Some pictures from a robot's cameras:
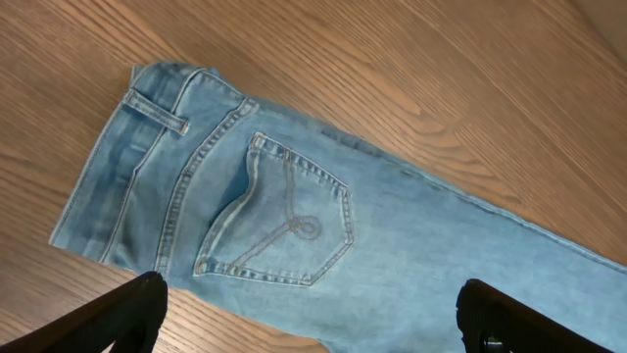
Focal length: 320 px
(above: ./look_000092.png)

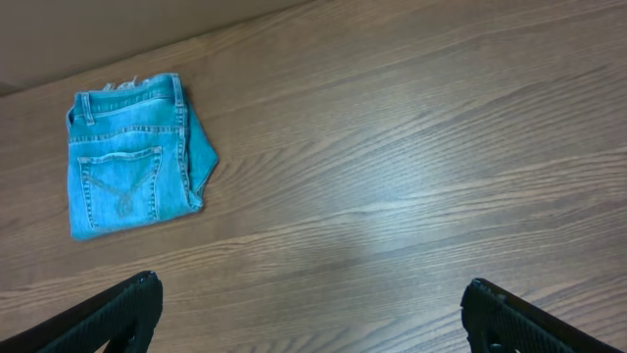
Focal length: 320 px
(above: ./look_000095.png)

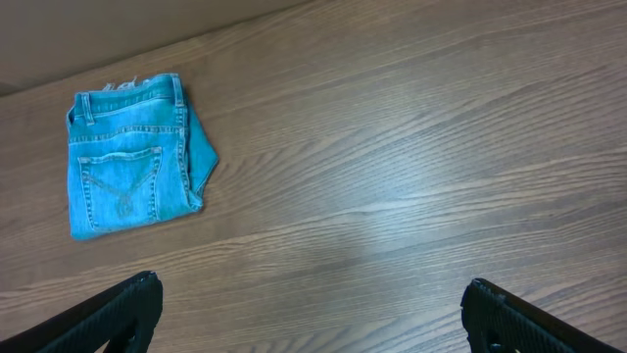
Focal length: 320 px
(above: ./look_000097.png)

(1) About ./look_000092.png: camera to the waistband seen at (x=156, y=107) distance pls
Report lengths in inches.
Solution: The camera's distance to the waistband seen at (x=156, y=107) comes out to 12.1 in.
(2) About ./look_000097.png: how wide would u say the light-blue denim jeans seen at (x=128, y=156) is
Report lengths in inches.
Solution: Measured across, the light-blue denim jeans seen at (x=128, y=156) comes to 8.9 in.
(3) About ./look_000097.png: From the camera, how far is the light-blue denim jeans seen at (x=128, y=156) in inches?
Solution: The z-distance from the camera to the light-blue denim jeans seen at (x=128, y=156) is 19.3 in.
